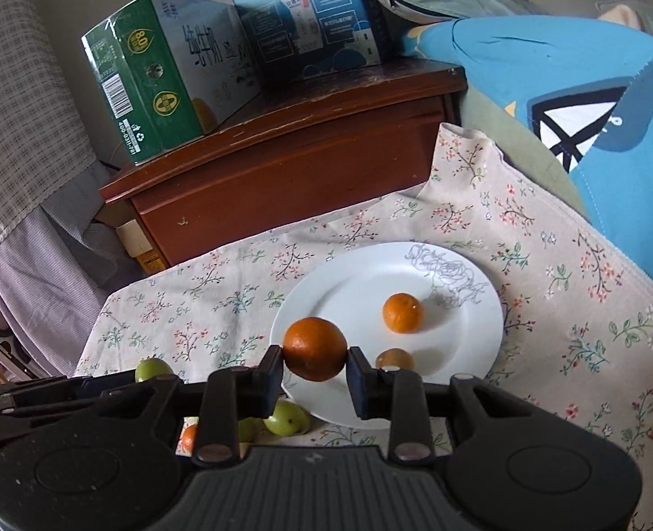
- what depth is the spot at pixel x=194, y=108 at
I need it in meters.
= 0.336
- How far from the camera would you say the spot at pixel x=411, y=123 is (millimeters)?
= 379
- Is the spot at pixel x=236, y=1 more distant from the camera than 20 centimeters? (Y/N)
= Y.
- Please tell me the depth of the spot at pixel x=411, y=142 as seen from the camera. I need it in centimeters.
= 39.5
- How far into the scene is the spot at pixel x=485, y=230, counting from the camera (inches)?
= 13.6
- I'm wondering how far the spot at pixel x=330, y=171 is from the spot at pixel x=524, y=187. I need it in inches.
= 9.4
